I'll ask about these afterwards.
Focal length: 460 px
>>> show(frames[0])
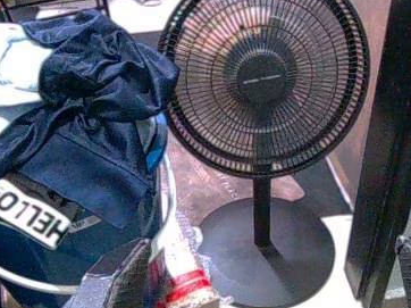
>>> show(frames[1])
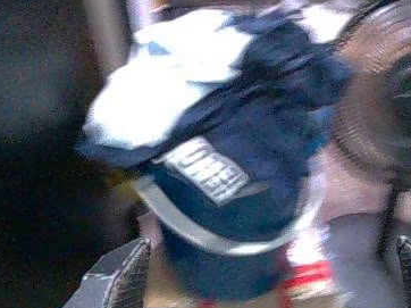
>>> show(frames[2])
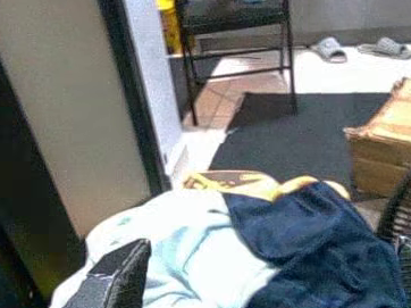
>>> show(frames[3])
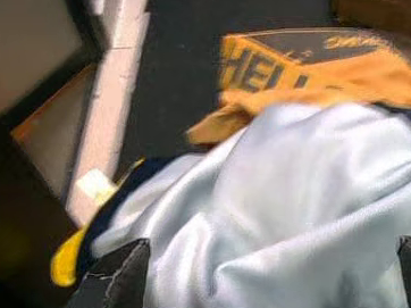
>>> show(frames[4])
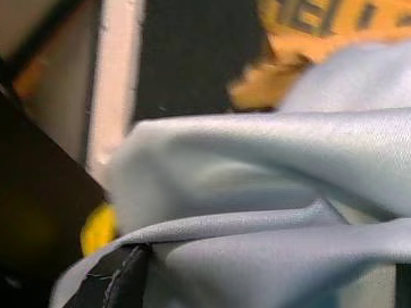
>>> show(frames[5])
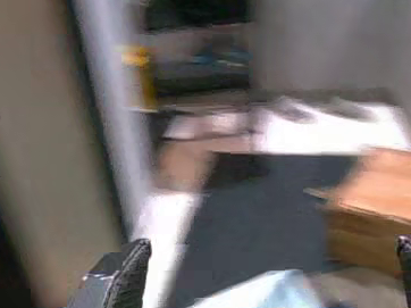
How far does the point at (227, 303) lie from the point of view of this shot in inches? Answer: 13.5 inches
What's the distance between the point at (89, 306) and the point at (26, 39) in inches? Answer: 36.7 inches
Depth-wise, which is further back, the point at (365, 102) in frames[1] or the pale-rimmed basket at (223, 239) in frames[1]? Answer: the point at (365, 102) in frames[1]
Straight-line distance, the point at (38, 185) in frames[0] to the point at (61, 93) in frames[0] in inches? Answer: 4.0 inches
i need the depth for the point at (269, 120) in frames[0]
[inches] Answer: 29.9 inches
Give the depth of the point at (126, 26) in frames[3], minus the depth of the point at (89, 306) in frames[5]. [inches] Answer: 42.6 inches
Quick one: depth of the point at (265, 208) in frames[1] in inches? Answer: 21.8 inches
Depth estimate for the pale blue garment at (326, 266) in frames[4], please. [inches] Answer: 3.5 inches
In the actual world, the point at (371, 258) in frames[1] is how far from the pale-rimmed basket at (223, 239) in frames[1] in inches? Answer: 22.5 inches
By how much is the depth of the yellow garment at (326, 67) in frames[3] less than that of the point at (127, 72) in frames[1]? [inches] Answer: 12.3 inches
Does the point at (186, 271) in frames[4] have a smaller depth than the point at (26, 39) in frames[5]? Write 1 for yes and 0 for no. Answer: 1
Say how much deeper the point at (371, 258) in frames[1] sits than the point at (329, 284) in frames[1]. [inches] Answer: 10.0 inches
